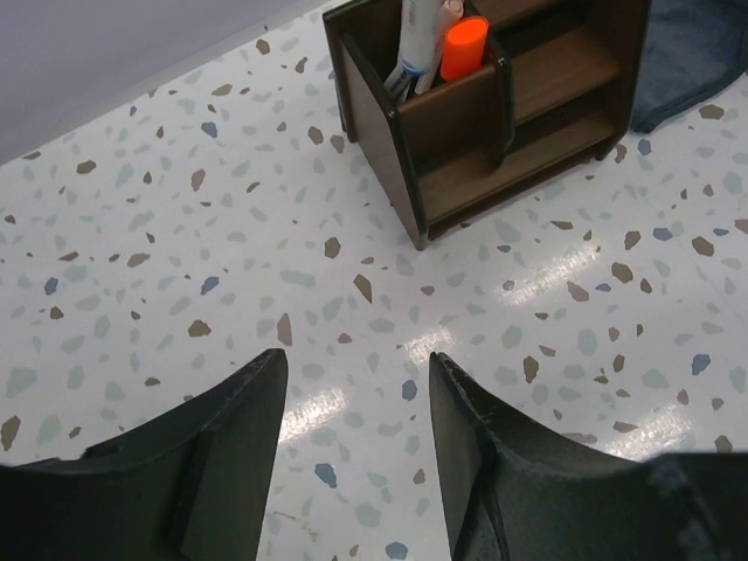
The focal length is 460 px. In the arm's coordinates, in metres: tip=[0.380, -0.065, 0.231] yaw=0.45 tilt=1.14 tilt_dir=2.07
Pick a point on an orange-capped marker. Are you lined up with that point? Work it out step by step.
Orange-capped marker: pixel (464, 44)
Where the gripper would land if it went straight down: (395, 396)
Error right in the picture ≈ 0.050 m
Error up in the picture ≈ 0.189 m
Picture right, in the arm's axes = (cos(yaw), sin(yaw)) = (cos(0.45), sin(0.45)) = (0.900, 0.435)
Picture up, in the arm's axes = (-sin(yaw), cos(yaw)) = (-0.435, 0.900)
Move = error right × picture right + error up × picture up = 0.050 × (0.900, 0.435) + 0.189 × (-0.435, 0.900) = (-0.037, 0.192) m
New position = tip + move = (0.380, -0.065) + (-0.037, 0.192) = (0.343, 0.127) m
Length of the move = √((-0.037)² + 0.192²) = 0.196 m
Lined up (within 0.02 m)? 0.196 ≥ 0.02, so no
